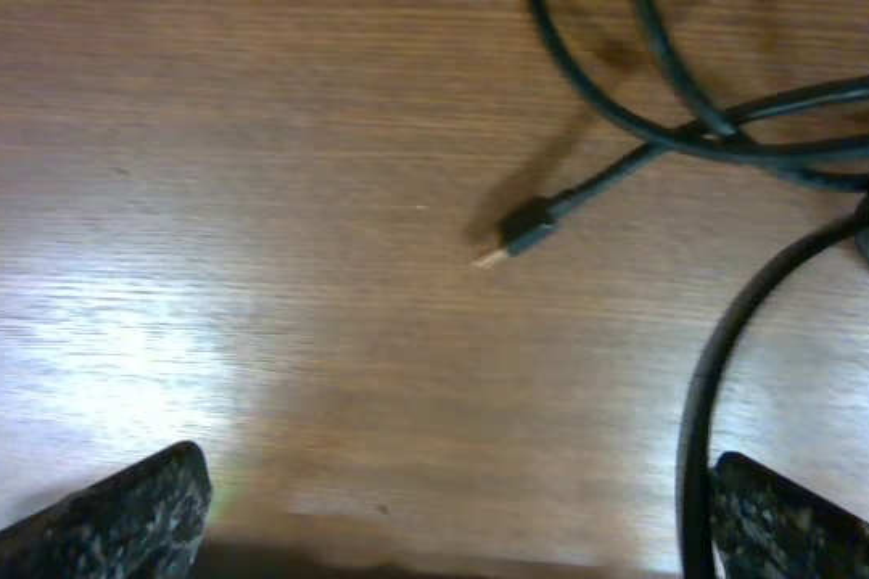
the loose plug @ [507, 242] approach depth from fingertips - 111 mm
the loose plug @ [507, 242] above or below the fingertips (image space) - above
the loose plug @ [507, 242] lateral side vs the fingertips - right
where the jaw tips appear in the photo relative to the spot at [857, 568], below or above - above
